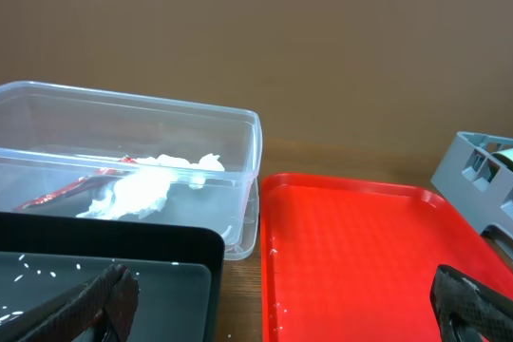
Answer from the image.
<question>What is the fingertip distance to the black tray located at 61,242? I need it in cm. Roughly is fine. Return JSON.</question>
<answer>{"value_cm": 28}</answer>
